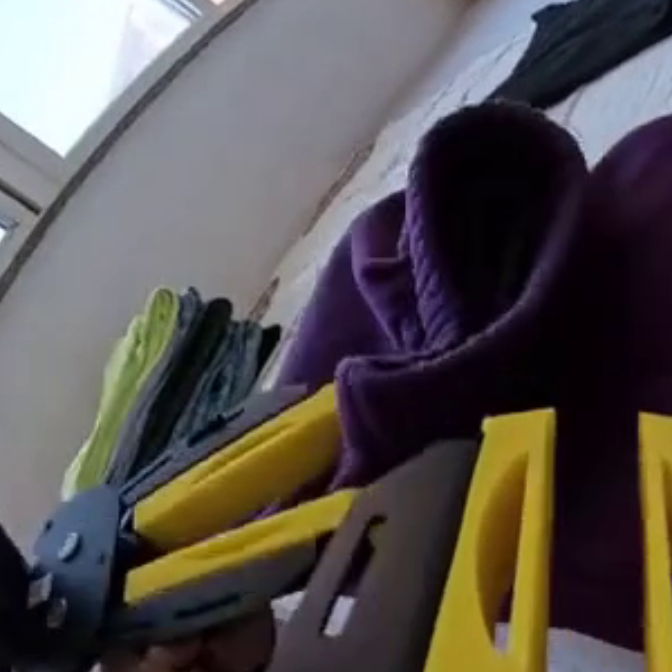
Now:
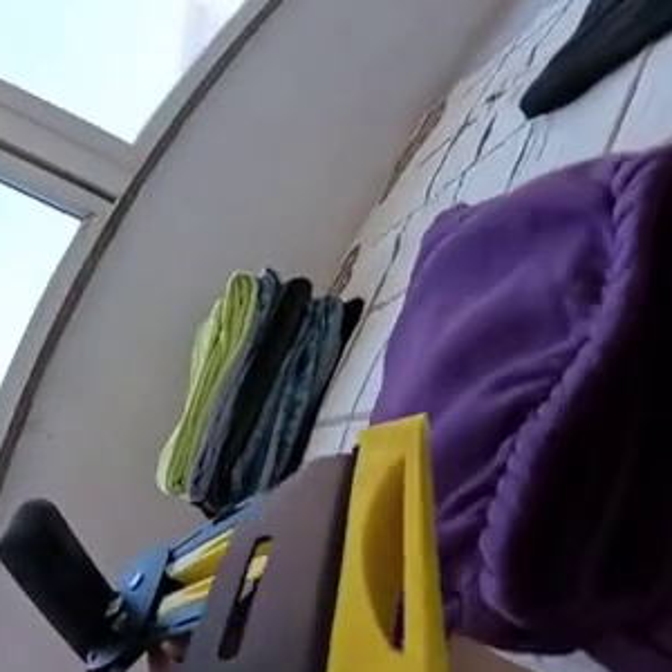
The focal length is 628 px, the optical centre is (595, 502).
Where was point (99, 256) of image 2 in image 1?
[20, 267]
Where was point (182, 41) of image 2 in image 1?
[117, 62]
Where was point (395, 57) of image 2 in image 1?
[328, 96]
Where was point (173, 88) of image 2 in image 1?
[109, 105]
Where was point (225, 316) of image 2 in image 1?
[143, 332]
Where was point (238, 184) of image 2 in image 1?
[164, 207]
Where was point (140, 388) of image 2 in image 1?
[49, 405]
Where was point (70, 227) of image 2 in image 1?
out of view
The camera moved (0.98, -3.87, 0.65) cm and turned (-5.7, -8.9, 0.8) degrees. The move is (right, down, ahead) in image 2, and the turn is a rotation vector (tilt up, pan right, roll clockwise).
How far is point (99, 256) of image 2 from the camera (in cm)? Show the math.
Same point in image 1: (20, 267)
Lens distortion: too large to triangulate
Estimated depth ≈ 86.1 cm
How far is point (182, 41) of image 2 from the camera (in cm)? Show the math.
Same point in image 1: (117, 62)
Lens distortion: too large to triangulate
Estimated depth ≈ 100.7 cm
